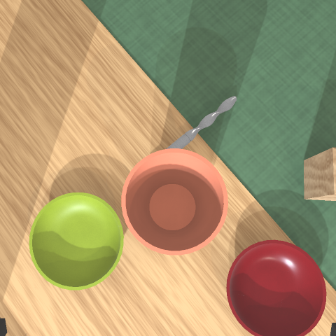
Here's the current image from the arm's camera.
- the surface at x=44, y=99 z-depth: 357 millimeters
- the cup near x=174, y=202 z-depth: 335 millimeters
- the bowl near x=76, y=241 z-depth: 328 millimeters
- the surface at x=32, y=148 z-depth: 348 millimeters
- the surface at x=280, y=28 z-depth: 373 millimeters
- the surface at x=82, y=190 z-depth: 341 millimeters
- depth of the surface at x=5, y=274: 327 millimeters
